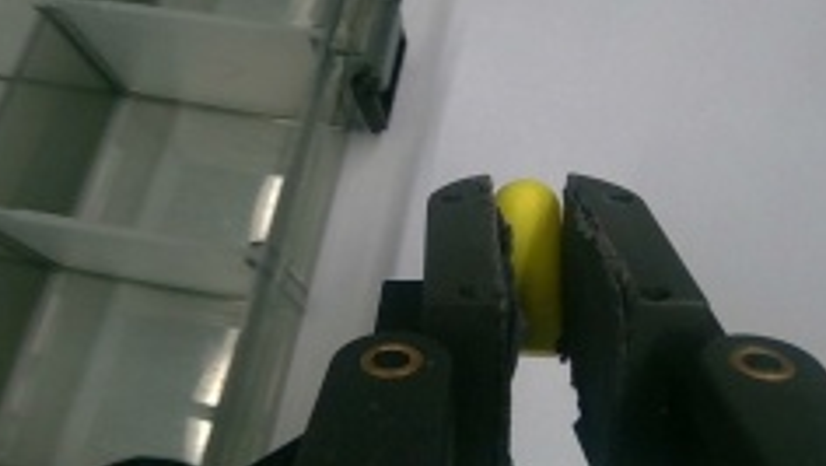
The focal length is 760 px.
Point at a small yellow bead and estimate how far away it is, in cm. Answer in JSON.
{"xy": [526, 250], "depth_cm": 9.3}
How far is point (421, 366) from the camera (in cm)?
7.0
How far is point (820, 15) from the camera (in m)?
0.207
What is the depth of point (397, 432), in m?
0.061
